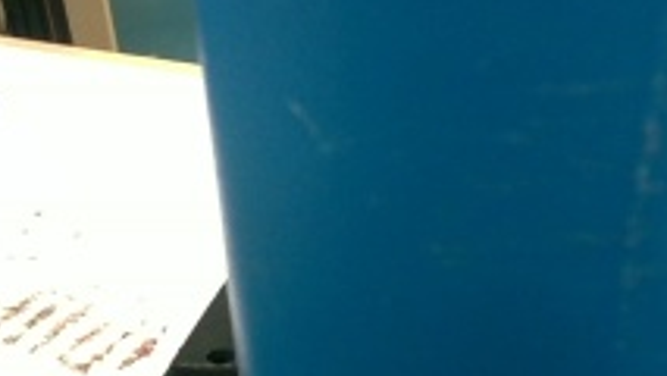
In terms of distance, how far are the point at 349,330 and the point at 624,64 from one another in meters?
0.025

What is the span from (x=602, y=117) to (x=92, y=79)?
0.532 meters

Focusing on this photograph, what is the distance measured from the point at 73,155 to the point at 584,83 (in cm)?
37.7

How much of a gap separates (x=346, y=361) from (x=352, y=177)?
1.4 centimetres

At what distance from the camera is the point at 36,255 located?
28.1 cm

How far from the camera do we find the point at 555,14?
1.48 inches

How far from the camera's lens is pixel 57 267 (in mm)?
271

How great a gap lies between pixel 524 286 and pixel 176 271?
235 millimetres

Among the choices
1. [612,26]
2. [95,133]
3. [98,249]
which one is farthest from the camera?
[95,133]

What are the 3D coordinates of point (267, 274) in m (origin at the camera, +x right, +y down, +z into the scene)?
(-0.005, 0.006, 0.050)

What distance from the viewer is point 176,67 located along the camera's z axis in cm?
56.2

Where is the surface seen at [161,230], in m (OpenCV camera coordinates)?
(-0.072, 0.019, 0.298)

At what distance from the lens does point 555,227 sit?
0.042 meters

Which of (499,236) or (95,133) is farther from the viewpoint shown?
(95,133)

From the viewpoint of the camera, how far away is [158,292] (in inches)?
9.86

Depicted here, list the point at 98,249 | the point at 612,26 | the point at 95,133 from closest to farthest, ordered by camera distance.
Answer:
the point at 612,26 → the point at 98,249 → the point at 95,133

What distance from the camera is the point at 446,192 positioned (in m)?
0.042

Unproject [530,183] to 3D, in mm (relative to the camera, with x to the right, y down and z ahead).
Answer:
(12, 0, 41)

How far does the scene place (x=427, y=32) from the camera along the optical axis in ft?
0.129

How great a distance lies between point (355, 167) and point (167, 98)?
0.455 metres

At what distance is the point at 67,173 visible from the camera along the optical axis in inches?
14.11
